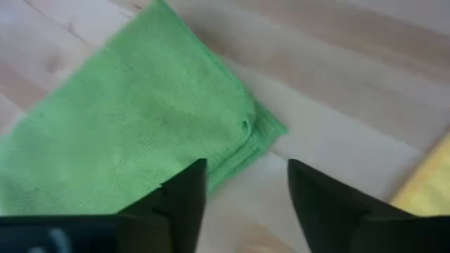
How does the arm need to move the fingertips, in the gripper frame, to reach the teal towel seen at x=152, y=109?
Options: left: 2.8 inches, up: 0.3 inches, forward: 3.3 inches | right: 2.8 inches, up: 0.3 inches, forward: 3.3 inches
left: 2.8 inches, up: 0.3 inches, forward: 3.3 inches
